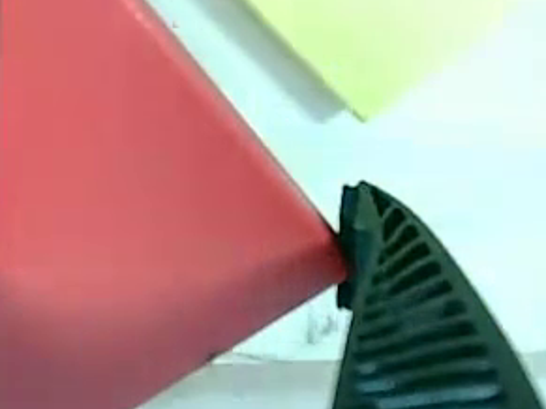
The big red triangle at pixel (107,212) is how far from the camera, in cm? 11.5 cm
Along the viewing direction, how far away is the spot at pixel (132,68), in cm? 10.6 cm
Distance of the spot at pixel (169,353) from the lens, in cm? 12.8 cm
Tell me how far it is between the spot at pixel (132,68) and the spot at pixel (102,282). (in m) 0.033 m
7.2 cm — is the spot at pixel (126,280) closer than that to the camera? No
